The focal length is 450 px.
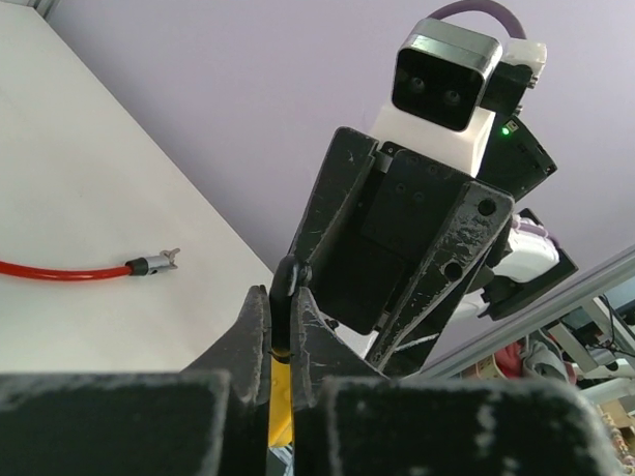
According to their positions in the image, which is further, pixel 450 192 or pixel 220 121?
pixel 220 121

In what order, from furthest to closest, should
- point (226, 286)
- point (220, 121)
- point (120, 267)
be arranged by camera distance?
point (220, 121) → point (226, 286) → point (120, 267)

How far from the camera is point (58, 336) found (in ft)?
1.440

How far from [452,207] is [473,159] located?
0.097 ft

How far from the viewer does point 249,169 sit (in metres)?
0.842

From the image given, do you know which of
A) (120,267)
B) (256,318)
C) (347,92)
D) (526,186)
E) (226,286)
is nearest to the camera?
(256,318)

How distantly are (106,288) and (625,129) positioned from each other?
76.4 centimetres

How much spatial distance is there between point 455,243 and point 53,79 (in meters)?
0.745

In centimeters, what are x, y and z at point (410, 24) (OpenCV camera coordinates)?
(14.5, -33.6, 70.9)

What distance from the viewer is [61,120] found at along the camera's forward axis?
2.129ft

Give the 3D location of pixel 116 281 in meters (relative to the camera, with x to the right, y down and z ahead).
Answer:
(-0.251, 0.055, 0.538)

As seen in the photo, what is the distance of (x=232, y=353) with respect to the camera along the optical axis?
8.8cm

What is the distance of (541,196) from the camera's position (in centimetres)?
73.7

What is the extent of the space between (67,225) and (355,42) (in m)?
0.520

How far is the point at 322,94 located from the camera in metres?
0.771

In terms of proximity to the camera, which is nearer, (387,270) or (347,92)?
(387,270)

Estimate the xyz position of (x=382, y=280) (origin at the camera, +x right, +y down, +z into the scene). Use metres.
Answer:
(0.033, 0.022, 0.230)

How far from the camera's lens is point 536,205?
0.744 metres

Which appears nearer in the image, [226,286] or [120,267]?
[120,267]

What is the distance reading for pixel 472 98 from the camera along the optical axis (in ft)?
0.668

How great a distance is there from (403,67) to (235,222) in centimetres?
70.5

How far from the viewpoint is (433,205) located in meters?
0.218

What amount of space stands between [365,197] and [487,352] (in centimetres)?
70.2
